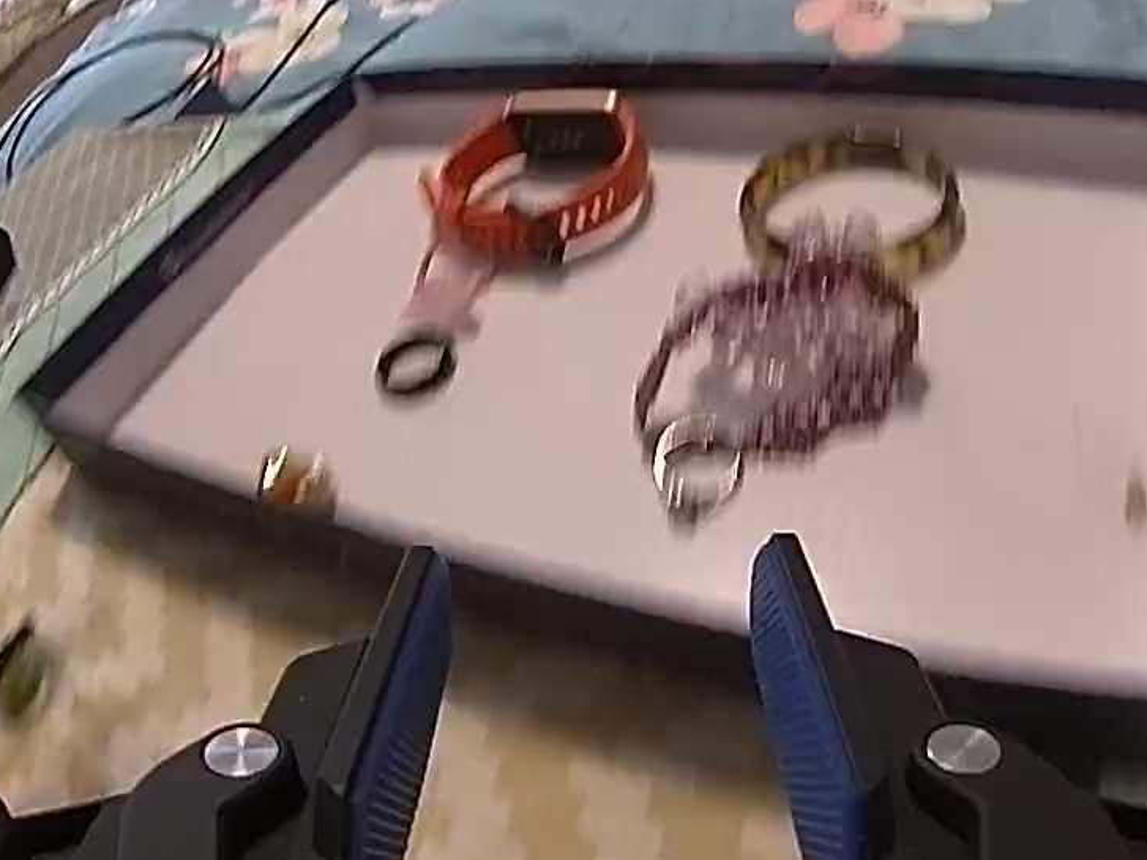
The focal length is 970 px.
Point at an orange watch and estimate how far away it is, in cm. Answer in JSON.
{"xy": [551, 127], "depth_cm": 30.7}
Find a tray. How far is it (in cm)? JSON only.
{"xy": [1032, 526], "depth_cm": 17.7}
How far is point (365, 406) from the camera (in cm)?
25.4
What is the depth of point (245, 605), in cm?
21.2
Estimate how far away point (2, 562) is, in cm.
24.1
